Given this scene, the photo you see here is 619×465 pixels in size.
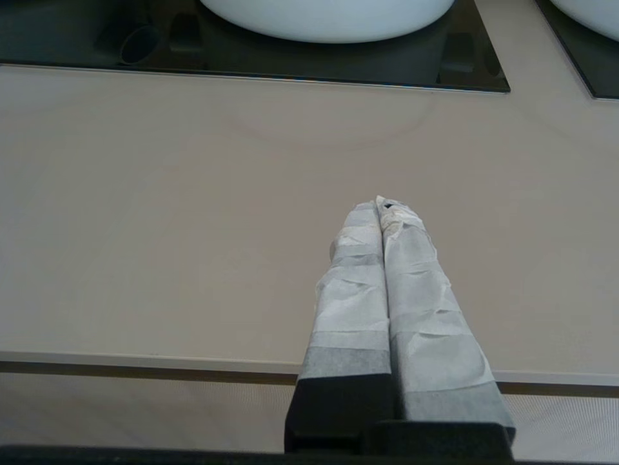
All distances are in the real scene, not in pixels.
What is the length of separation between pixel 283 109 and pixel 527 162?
192 mm

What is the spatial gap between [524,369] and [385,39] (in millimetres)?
321

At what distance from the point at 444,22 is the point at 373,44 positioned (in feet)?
0.283

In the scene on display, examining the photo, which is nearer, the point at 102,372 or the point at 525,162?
the point at 102,372

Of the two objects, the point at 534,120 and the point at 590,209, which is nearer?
the point at 590,209

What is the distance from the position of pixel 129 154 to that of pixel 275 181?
0.109m

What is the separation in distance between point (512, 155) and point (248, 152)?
195 mm

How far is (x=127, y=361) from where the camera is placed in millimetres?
215

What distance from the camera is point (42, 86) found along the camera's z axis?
0.360 meters

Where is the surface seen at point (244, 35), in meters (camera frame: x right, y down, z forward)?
(-0.062, -0.190, 0.405)

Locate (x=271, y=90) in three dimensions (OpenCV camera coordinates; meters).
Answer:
(-0.031, -0.118, 0.351)

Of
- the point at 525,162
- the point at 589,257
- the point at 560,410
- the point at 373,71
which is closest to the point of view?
the point at 560,410

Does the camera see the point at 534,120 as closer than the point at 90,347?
No

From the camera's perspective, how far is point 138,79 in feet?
1.197

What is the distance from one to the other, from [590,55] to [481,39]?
0.341 feet

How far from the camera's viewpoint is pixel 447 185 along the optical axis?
280mm

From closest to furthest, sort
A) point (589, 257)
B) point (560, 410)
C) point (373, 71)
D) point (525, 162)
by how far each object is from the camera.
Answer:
point (560, 410)
point (589, 257)
point (525, 162)
point (373, 71)

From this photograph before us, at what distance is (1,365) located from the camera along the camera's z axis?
0.219 meters

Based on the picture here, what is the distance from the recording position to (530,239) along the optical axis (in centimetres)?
25.0

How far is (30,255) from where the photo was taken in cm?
25.7

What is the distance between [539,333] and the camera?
8.36 inches

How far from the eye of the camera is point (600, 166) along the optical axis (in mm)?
286

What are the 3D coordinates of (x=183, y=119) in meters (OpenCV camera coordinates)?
(-0.097, -0.087, 0.330)
